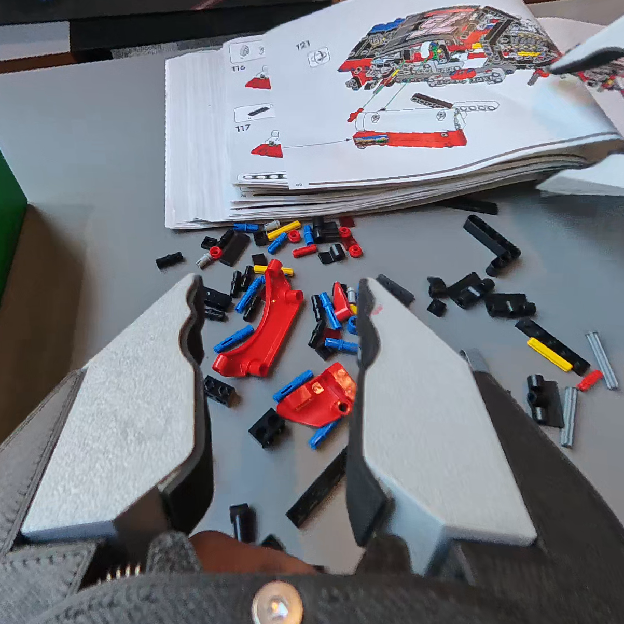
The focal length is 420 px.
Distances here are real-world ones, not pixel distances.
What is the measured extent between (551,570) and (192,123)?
0.332 metres

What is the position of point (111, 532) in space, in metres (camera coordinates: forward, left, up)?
(0.059, 0.030, -0.033)

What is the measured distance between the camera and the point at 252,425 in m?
0.204

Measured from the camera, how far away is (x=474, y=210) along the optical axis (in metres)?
0.287

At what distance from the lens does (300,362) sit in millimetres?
223

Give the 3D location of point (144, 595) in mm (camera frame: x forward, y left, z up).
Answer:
(49, 21, -35)

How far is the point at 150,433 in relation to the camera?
7.4cm

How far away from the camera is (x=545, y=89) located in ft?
0.929

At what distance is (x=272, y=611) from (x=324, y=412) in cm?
15.4

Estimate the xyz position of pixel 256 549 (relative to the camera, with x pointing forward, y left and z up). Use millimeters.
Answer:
(171, 24, -99)

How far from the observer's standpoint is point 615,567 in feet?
0.199

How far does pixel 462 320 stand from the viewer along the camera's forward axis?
0.244m

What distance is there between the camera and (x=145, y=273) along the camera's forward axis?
0.801 feet

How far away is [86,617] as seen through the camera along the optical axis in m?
0.046
